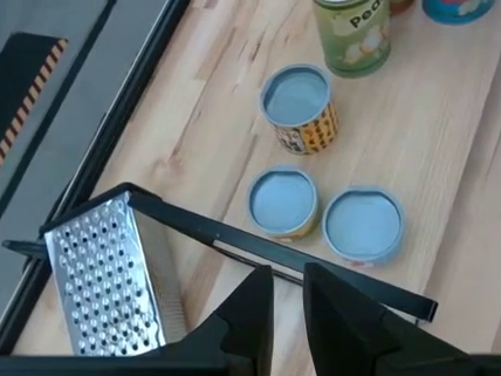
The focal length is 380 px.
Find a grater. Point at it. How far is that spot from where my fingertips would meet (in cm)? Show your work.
Where the fingertips would meet: at (285, 281), depth ≈ 11.0 cm
Grater: at (108, 246), depth ≈ 39.8 cm
Forward = object depth − fingertip depth = 39.8 − 11.0 = 28.8 cm
Right of the fingertips ≈ -16.0 cm
Down from the fingertips ≈ 1.4 cm
Distance = √(forward² + right² + down²) = √(28.8² + (-16.0)² + 1.4²) = 33.0 cm
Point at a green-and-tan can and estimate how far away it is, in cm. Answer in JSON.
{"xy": [352, 19], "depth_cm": 31.6}
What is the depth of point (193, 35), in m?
0.55
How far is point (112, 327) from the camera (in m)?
0.38
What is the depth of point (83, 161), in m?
0.52
